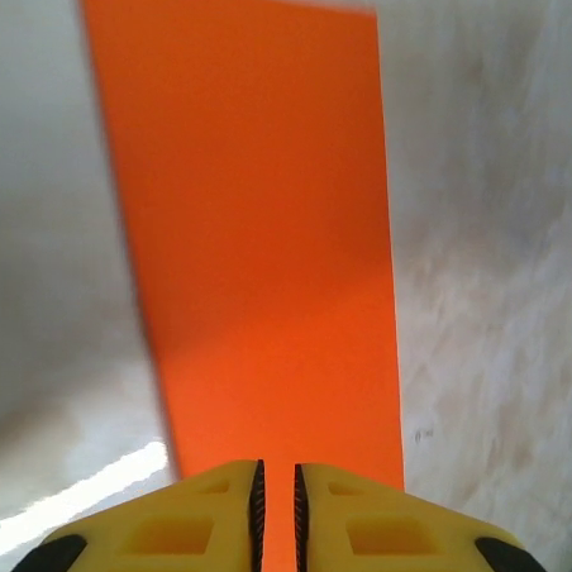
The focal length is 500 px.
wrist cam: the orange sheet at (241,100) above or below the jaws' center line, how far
Up: 6.3 cm.
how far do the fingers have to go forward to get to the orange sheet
7.0 cm.
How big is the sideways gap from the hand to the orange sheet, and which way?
Left: 1.1 cm.
